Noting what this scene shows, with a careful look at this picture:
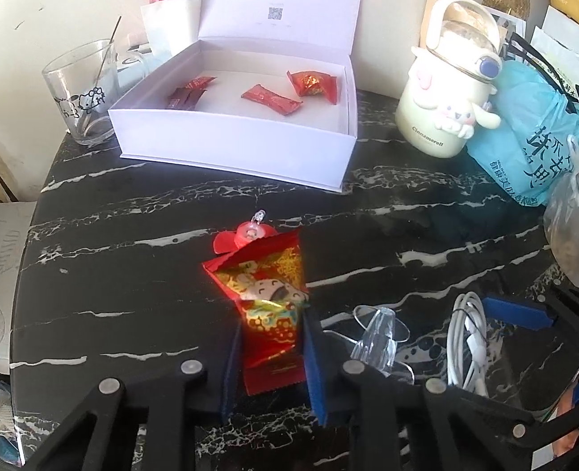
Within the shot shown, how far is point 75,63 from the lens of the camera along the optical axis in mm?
157

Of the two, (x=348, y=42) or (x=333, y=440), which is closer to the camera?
(x=333, y=440)

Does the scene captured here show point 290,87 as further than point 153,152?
Yes

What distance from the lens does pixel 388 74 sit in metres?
0.342

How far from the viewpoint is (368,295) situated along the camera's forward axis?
0.185 m

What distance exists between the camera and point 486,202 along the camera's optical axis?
0.869 feet

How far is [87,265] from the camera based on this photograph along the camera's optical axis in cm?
16.9

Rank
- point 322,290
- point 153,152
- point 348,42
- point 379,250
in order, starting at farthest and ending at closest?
point 348,42
point 153,152
point 379,250
point 322,290

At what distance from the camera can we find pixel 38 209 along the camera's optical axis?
7.49 inches

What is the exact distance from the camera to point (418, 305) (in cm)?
18.4

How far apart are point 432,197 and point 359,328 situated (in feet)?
0.532

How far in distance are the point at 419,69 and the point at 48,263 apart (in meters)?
0.396

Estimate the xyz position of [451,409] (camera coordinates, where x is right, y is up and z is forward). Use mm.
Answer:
(44, -46, 52)

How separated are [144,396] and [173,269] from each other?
129mm

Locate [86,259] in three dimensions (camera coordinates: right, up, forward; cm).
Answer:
(-15.9, -1.8, 17.1)

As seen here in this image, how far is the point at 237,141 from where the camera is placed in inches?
8.22

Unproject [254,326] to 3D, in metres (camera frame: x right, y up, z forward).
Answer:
(-0.013, -0.036, 0.104)

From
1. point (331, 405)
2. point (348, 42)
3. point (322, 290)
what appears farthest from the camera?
point (348, 42)

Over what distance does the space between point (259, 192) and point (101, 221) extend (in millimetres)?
140

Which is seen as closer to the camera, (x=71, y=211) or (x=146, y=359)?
(x=146, y=359)

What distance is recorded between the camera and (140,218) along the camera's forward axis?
0.651 feet

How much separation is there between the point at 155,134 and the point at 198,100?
0.092 metres

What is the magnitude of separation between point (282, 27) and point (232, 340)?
15.12 inches
